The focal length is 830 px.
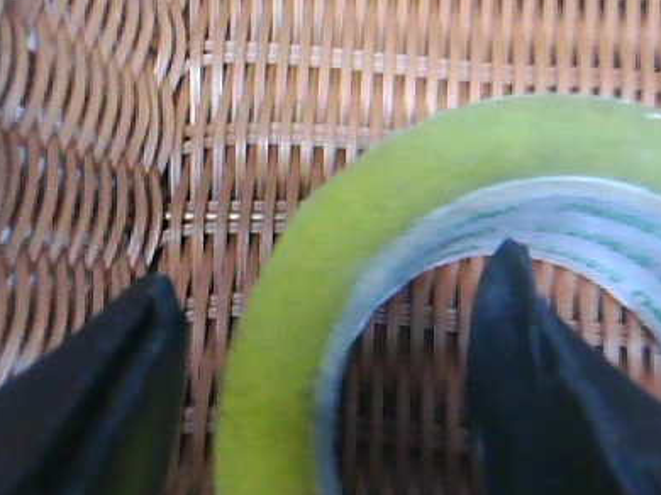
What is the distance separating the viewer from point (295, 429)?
0.426 ft

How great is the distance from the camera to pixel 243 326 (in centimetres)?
13.3

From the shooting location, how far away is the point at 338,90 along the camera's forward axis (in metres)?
0.199

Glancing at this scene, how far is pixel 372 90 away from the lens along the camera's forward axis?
199mm

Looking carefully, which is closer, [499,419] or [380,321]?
[499,419]

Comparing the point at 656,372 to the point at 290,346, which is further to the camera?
the point at 656,372

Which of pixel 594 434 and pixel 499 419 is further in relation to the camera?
pixel 499 419

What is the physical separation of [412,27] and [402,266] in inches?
3.37

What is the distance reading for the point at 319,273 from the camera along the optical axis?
0.135 m

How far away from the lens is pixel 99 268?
0.169 metres

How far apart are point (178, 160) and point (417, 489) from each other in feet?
0.292

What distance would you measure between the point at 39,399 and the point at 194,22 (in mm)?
135

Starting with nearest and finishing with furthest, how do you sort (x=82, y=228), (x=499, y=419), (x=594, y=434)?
(x=594, y=434) → (x=499, y=419) → (x=82, y=228)

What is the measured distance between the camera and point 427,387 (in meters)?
0.185

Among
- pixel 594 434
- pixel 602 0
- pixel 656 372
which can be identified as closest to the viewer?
pixel 594 434

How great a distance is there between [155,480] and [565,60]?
0.143m

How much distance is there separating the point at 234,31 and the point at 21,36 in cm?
6.5

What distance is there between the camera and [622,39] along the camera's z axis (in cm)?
20.4

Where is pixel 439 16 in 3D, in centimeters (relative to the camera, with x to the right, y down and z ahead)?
(2.8, -5.8, 20.5)

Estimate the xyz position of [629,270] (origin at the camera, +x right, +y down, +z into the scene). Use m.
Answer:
(0.060, 0.004, 0.169)

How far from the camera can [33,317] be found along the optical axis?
15.1cm

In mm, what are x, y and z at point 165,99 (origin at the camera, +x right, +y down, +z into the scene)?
(-38, -34, 191)
